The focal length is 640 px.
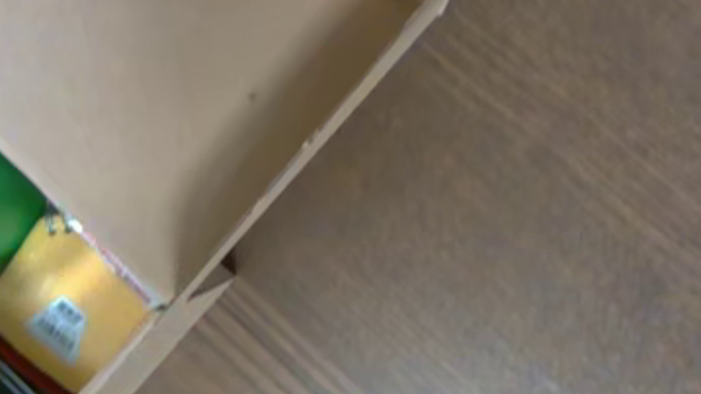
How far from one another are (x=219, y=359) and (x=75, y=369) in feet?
0.230

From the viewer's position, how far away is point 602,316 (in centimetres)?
29.9

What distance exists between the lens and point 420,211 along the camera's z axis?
0.999 ft

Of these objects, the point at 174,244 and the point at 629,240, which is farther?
the point at 629,240

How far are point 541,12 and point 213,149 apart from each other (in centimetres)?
17.6

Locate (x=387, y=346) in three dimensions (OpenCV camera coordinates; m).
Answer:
(0.018, 0.072, 0.306)

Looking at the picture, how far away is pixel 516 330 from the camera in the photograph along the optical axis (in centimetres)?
30.2

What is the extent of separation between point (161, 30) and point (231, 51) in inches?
1.02

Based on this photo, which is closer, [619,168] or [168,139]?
[168,139]

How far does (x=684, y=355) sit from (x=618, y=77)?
133 mm

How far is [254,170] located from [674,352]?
216mm

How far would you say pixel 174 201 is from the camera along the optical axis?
21.3cm

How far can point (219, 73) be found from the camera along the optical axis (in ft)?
0.702

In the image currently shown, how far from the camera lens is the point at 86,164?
8.44 inches

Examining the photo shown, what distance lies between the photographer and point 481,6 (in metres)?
0.302

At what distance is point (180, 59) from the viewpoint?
0.704 feet

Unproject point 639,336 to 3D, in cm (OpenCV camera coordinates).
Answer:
(13.4, 6.5, 29.8)

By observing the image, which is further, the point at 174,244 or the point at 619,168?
the point at 619,168

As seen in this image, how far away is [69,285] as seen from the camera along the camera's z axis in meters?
0.300

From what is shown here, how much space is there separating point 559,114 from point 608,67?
0.101 ft

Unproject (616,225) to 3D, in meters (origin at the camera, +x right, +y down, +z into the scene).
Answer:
(0.123, 0.013, 0.298)
